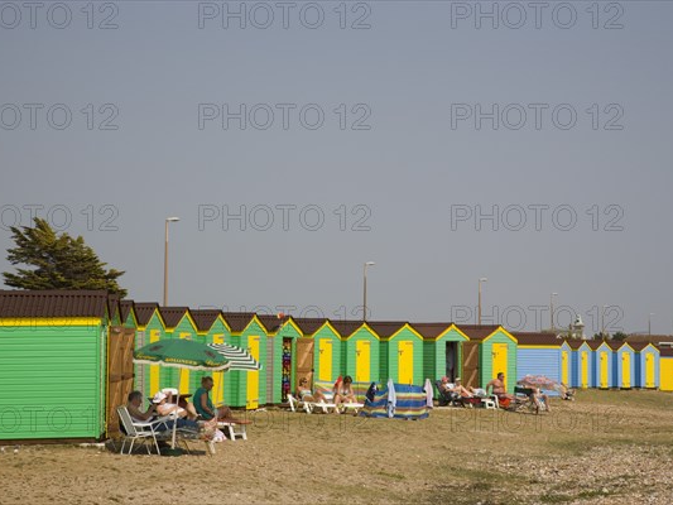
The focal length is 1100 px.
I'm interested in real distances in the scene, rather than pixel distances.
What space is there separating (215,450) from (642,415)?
22.7m

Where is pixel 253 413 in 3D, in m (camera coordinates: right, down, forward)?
(-2.18, 4.22, 28.68)

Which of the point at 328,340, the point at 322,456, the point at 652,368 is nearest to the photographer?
the point at 322,456

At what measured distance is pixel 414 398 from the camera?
92.6 ft

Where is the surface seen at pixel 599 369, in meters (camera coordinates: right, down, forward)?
(13.01, 5.79, 54.46)

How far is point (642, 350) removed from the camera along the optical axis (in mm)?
57373

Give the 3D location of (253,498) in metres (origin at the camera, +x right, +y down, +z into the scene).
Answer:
(-1.13, 3.32, 14.81)

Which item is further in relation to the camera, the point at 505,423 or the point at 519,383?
the point at 519,383

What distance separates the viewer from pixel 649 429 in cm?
3148

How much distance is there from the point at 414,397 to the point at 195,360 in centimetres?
1094

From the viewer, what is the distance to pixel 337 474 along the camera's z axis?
58.5ft

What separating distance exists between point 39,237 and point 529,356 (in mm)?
24845

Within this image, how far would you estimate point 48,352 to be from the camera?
18951 mm

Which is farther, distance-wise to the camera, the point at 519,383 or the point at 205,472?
the point at 519,383

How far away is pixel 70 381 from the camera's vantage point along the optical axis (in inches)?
746

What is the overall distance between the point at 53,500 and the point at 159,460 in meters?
3.86

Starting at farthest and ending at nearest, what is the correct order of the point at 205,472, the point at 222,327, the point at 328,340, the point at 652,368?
the point at 652,368
the point at 328,340
the point at 222,327
the point at 205,472

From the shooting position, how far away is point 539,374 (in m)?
45.4

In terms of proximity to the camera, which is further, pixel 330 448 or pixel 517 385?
pixel 517 385

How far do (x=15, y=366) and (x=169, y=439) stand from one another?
299cm

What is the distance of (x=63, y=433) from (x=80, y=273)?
37.1 metres

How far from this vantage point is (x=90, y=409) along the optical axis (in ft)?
62.3

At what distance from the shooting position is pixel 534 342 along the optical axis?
153 ft
